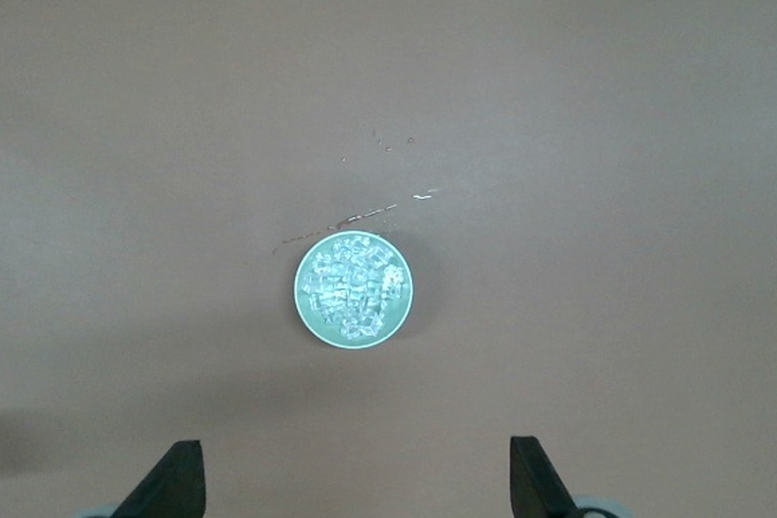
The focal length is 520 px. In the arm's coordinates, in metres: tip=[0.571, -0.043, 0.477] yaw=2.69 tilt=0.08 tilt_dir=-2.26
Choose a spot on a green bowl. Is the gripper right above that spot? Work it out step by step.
Green bowl: at (396, 310)
Where the gripper would land: (372, 296)
Gap right in the image ≈ 0.028 m
Gap up in the image ≈ -0.016 m
Image right, in the arm's axes = (cos(yaw), sin(yaw)) = (cos(2.69), sin(2.69)) = (-0.900, 0.436)
Image up, in the arm's axes = (-sin(yaw), cos(yaw)) = (-0.436, -0.900)
Move = gap right · image right + gap up · image up = 0.028 · (-0.900, 0.436) + (-0.016) · (-0.436, -0.900) = (-0.018, 0.027) m
Target = tip + move = (0.571, -0.043) + (-0.018, 0.027) = (0.553, -0.016) m
Length of the move = √((-0.018)² + 0.027²) = 0.032 m
Lined up (within 0.02 m)? 0.032 ≥ 0.02, so no
